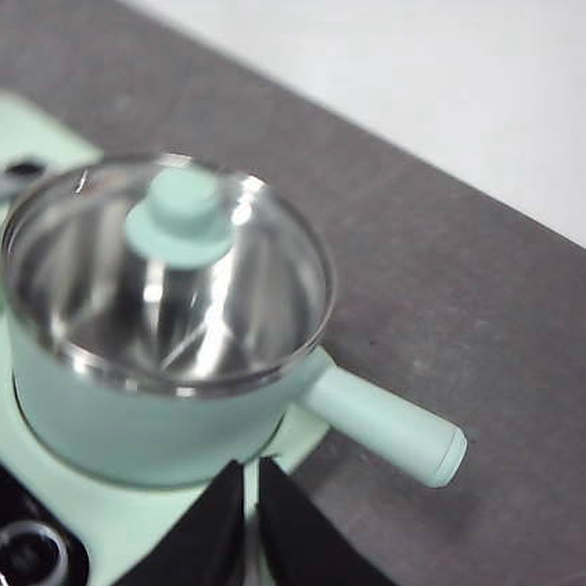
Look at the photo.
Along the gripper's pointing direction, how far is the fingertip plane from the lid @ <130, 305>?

22.3 centimetres.

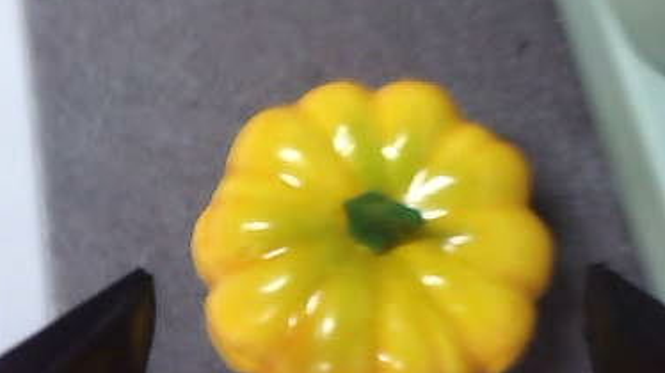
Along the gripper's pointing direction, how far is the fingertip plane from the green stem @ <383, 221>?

3.6 centimetres.

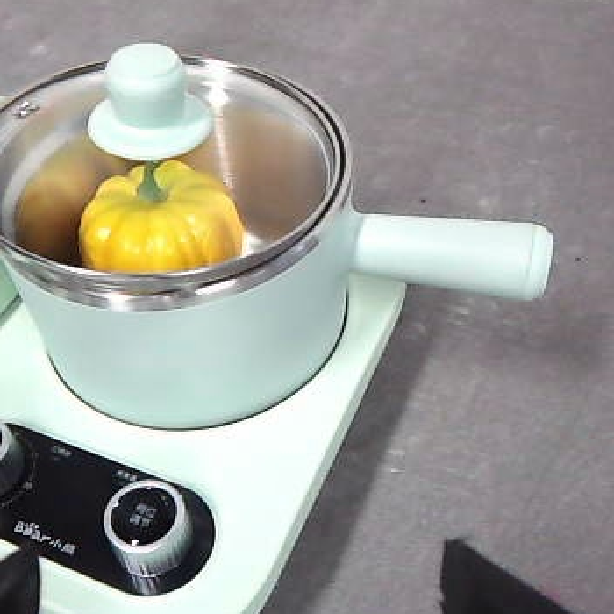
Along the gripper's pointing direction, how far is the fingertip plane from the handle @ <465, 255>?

21.2 centimetres.

